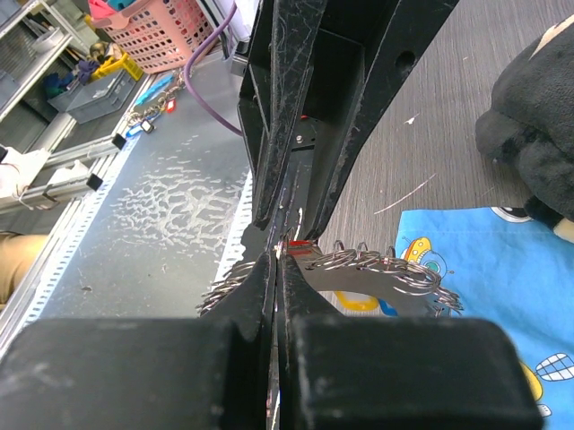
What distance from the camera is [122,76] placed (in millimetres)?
3261

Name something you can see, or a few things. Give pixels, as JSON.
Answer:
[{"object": "keyring", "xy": [395, 265]}]

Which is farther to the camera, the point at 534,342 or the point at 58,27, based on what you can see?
the point at 58,27

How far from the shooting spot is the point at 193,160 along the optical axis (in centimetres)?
61.6

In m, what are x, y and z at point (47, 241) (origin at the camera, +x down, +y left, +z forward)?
(0.045, 0.467, 0.693)

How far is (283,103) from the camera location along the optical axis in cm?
13.5

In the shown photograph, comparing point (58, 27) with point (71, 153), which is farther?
point (58, 27)

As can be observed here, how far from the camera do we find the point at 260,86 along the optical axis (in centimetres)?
16.4

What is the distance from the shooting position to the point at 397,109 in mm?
470

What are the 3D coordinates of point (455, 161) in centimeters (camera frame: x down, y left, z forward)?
(-6.3, -19.0, 38.6)

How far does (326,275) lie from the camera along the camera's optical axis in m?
0.16

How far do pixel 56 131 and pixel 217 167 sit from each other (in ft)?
11.82

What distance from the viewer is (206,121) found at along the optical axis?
0.67m

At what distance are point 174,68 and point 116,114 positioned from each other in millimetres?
2645

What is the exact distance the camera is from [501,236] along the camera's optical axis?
31.7cm

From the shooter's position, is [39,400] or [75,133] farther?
[75,133]

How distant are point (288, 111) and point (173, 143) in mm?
594

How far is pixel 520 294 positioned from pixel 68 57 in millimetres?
4376
